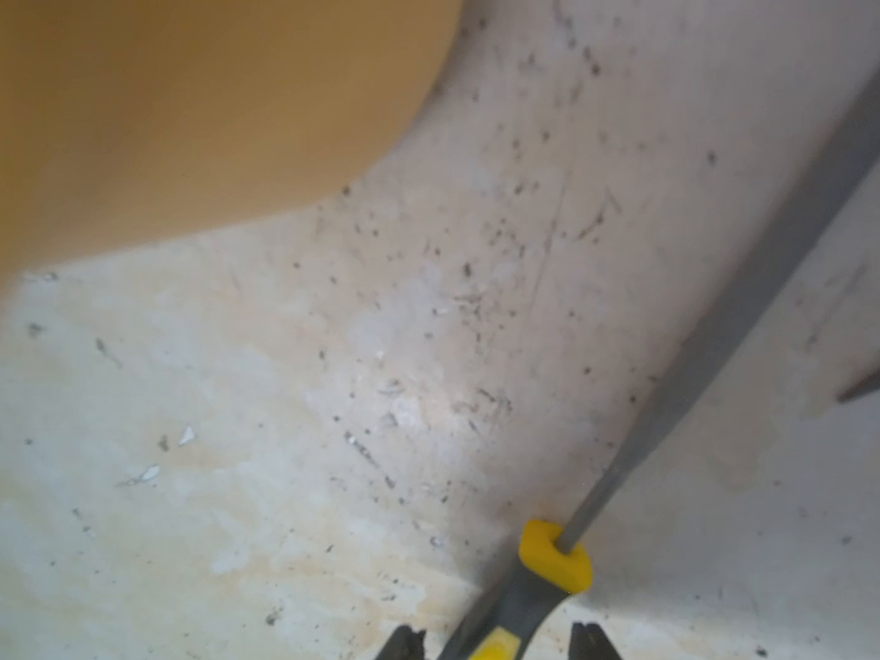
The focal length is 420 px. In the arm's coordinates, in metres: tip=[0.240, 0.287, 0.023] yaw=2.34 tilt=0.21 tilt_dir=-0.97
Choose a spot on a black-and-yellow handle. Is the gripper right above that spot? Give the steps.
Black-and-yellow handle: pixel (480, 655)
Spot straight below the gripper: (502, 625)
Gap right in the image ≈ -0.004 m
Gap up in the image ≈ -0.004 m
Image right, in the arm's axes = (cos(yaw), sin(yaw)) = (cos(2.34), sin(2.34)) = (-0.696, 0.718)
Image up, in the arm's axes = (-sin(yaw), cos(yaw)) = (-0.718, -0.696)
Move = gap right * image right + gap up * image up = -0.004 * (-0.696, 0.718) + (-0.004) * (-0.718, -0.696) = (0.006, 0.000) m
Goal = tip + move = (0.240, 0.287) + (0.006, 0.000) = (0.246, 0.287) m
Distance to move = sqrt(0.006^2 + 0.000^2) = 0.006 m
Lined up (within 0.02 m)? 0.006 < 0.02, so yes
